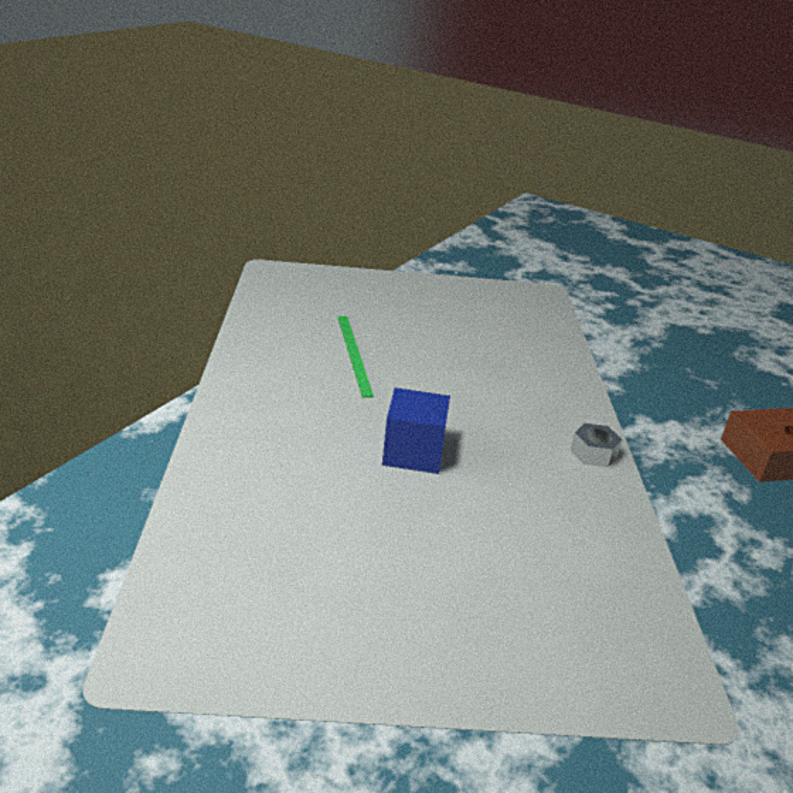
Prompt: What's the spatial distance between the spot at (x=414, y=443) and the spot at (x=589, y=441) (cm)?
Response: About 16.7 centimetres.

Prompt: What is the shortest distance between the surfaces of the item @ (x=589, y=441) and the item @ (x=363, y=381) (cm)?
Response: About 19.8 centimetres.

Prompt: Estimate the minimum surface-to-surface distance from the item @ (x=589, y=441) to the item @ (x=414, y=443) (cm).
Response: About 11.9 centimetres.

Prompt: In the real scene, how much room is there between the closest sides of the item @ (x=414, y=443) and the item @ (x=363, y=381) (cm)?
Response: About 6.2 centimetres.

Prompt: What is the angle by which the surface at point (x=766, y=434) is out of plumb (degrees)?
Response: About 89 deg.

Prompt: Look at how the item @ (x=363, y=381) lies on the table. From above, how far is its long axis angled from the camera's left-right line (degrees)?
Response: About 78 deg.

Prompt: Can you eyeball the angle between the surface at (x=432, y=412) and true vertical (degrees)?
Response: About 90 deg.

